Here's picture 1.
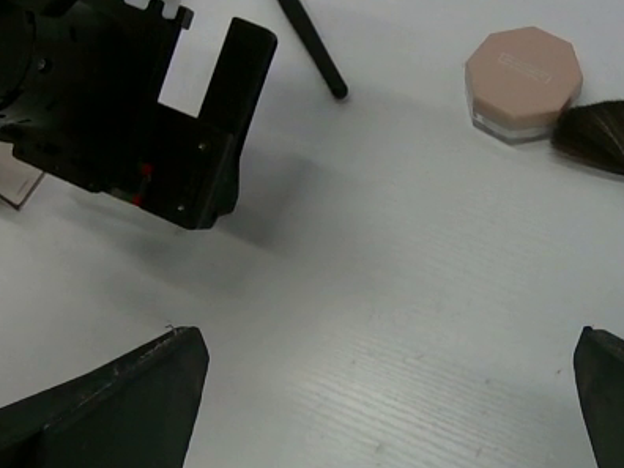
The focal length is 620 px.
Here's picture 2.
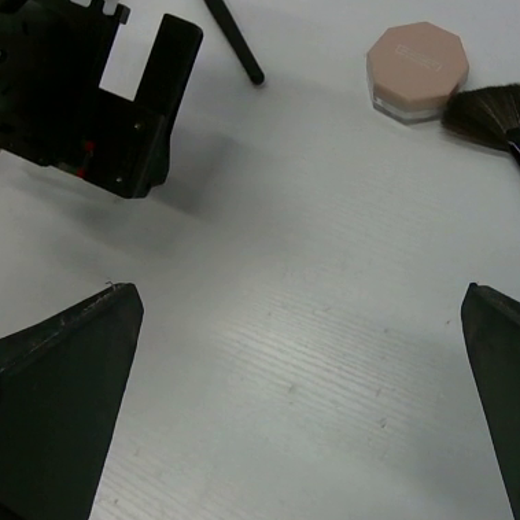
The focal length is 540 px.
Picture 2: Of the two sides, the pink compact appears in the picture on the right.
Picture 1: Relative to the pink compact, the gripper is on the left.
